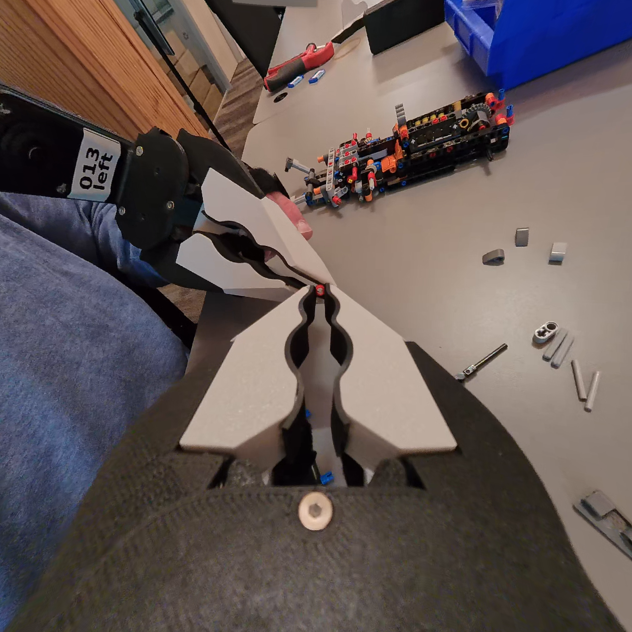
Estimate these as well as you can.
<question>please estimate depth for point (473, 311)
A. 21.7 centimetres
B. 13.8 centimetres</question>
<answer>A. 21.7 centimetres</answer>
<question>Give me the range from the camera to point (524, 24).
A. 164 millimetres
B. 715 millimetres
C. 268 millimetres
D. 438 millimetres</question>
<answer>C. 268 millimetres</answer>
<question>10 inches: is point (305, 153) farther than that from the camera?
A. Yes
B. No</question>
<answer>A. Yes</answer>
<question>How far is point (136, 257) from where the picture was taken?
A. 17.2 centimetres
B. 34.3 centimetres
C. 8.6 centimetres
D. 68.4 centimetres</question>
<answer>B. 34.3 centimetres</answer>
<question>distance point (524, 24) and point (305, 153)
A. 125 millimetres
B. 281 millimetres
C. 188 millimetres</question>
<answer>B. 281 millimetres</answer>
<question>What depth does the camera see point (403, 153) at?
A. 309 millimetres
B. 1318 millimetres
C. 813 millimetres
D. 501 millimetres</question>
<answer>A. 309 millimetres</answer>
